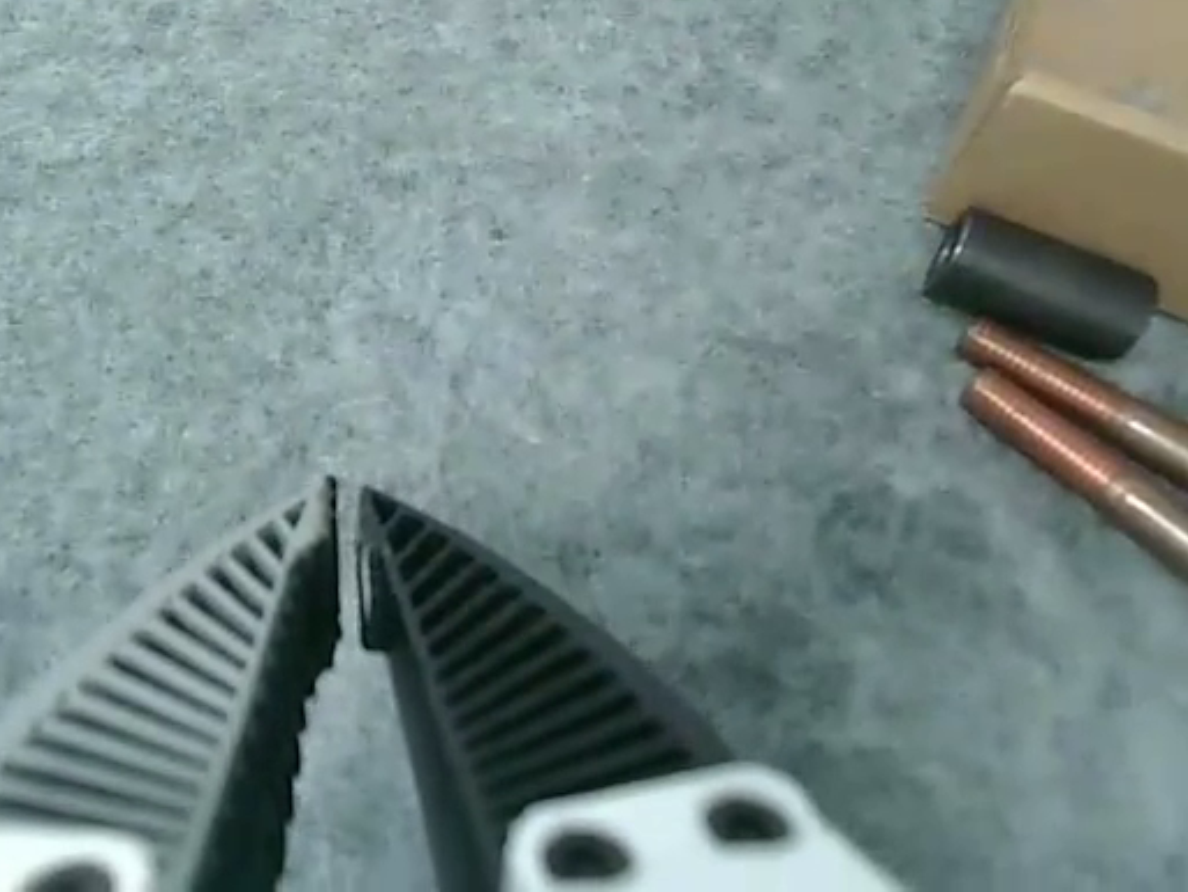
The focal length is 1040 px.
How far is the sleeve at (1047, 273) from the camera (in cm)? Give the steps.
Actual size: about 1.7 cm
Endpoints: (1025, 331), (1060, 241)
Size in the image = sqrt((1060 - 1025)^2 + (331 - 241)^2) = 97 px
Depth = focal length * actual size / size in the image = 1040 * 1.7 / 97 = 18.2 cm
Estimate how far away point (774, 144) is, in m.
0.220
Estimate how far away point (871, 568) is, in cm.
17.6
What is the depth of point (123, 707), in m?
0.090
